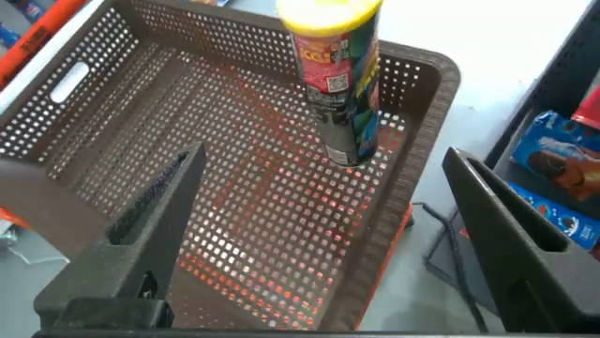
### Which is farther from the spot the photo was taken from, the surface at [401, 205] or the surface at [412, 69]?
The surface at [412, 69]

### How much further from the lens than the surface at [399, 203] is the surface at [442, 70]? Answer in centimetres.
4.5 cm

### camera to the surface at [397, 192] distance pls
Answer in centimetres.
28.0 cm

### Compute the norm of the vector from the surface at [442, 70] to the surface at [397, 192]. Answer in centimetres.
14.4 cm

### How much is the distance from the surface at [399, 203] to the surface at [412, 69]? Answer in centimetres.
15.8 cm

